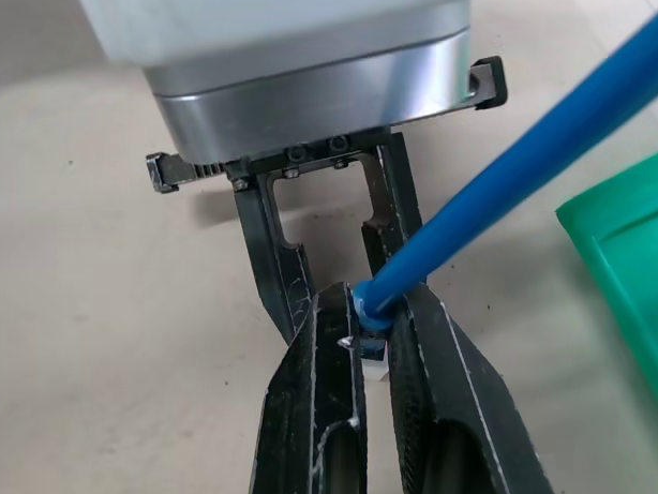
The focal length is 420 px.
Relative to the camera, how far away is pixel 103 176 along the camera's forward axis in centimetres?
15.4

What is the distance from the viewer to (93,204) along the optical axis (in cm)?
15.0

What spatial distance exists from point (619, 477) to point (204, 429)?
130 millimetres

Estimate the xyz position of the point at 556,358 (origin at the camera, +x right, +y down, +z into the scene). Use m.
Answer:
(0.077, 0.038, 0.142)

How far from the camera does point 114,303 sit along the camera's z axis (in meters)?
0.140

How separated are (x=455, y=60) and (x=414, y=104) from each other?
1.1 centimetres

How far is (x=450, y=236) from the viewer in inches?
2.64

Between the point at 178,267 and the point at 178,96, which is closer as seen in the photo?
the point at 178,96

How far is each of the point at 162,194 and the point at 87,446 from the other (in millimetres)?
85

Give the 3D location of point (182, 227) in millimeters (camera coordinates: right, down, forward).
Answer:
(-52, -7, 150)

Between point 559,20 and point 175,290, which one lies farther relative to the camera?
point 559,20

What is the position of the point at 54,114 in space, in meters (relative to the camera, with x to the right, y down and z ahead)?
(-0.107, -0.052, 0.161)

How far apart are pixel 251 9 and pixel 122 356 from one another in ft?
0.375

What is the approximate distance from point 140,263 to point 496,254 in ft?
0.413

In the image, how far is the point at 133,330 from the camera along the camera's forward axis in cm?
13.7

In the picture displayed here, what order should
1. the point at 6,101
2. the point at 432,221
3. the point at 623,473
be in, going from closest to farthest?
1. the point at 432,221
2. the point at 623,473
3. the point at 6,101

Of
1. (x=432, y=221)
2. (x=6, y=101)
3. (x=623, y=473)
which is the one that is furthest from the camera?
(x=6, y=101)

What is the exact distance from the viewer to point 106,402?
0.130m

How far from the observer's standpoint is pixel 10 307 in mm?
137

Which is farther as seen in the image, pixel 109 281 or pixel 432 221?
pixel 109 281

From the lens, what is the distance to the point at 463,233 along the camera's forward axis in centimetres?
6.6

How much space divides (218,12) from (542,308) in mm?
137

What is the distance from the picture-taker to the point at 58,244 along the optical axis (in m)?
0.145
